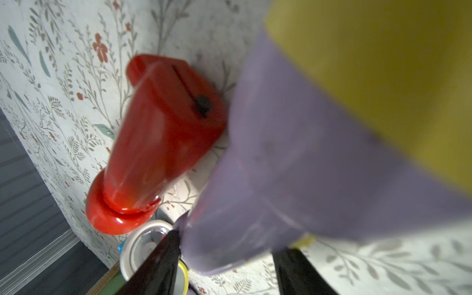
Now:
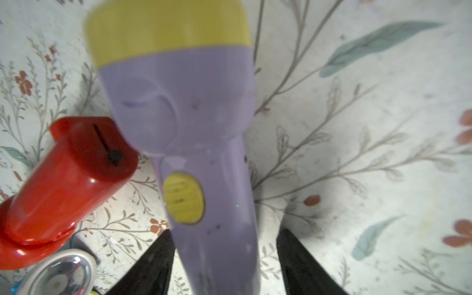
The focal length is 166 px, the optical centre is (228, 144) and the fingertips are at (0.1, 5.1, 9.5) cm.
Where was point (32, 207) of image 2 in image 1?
[121, 174]
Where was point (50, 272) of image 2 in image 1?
[143, 239]
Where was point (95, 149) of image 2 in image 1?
[179, 93]
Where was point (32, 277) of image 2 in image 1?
[131, 242]
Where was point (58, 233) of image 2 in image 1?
[147, 204]
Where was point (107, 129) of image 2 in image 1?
[188, 73]
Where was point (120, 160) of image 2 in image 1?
[209, 108]
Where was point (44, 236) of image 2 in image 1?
[135, 206]
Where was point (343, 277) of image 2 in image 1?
out of view
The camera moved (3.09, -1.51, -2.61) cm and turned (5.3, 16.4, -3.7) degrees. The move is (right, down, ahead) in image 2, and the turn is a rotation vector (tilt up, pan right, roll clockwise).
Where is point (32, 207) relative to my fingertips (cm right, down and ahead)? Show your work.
In image 1: (121, 174)
Lens distortion: small, but non-square pixels can throw off triangulation
Depth by eye: about 8.4 cm
Right of the camera: about -10.0 cm
Down from the camera: about 3.0 cm
From the fingertips = (right, down, depth) - fingertips = (-10.0, 3.0, 8.4) - (0.1, 5.1, 9.5) = (-10.1, -2.1, -1.1) cm
Between the fingers? no
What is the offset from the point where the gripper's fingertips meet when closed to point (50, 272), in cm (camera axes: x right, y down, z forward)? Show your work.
In image 1: (143, 239)
Lens distortion: small
With the camera's turn undone = (143, 239) rotated by (-5.3, -16.4, 3.7) degrees = (51, 278)
Parallax in y = 278 - 272 = 6 px, too small to triangulate
Depth by eye: about 13.5 cm
Right of the camera: about -14.6 cm
Down from the camera: about 9.8 cm
From the fingertips = (right, down, depth) - fingertips = (-14.6, 9.8, 13.5) - (0.1, 5.1, 9.5) = (-14.7, 4.7, 4.0) cm
Between the fingers? no
